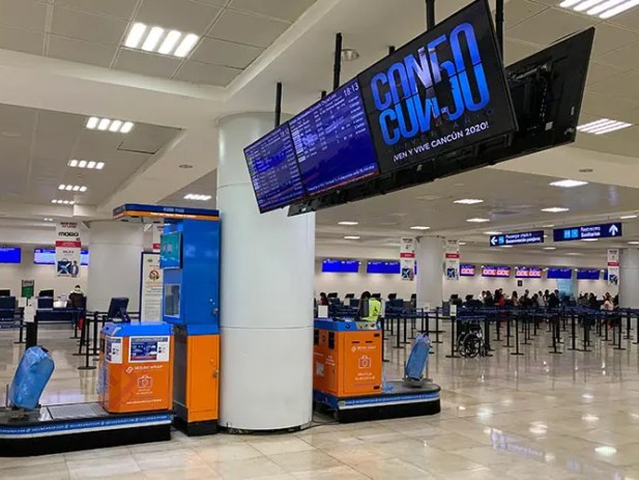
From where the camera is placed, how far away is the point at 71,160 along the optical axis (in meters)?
10.1

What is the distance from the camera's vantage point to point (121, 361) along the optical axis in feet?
19.4

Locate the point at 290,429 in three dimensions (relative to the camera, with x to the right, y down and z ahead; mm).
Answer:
(-302, 1973, 6386)

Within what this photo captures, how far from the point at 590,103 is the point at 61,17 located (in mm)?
5304

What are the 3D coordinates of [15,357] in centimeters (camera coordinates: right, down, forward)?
(-629, 242, 1272)

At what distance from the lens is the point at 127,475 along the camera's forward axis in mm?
4912

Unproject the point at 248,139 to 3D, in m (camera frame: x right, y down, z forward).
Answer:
(-0.77, -1.08, 6.58)

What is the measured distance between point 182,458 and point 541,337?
56.9ft

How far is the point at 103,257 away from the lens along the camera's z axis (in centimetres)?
1832

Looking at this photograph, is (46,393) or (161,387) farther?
(46,393)

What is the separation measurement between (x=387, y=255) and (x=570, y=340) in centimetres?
1184

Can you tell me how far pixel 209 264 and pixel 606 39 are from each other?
4.26 m

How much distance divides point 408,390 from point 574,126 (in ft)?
16.5

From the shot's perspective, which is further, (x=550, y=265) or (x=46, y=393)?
(x=550, y=265)

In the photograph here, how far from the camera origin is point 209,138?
7.90 metres

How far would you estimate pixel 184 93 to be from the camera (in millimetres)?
6172

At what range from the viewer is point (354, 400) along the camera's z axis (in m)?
6.95

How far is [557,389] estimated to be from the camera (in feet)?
31.6

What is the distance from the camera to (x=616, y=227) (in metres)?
15.6

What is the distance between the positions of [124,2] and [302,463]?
396cm

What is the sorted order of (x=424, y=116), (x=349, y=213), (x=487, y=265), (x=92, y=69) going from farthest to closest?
1. (x=487, y=265)
2. (x=349, y=213)
3. (x=92, y=69)
4. (x=424, y=116)

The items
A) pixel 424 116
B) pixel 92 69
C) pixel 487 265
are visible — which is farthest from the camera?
pixel 487 265

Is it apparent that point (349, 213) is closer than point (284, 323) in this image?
No
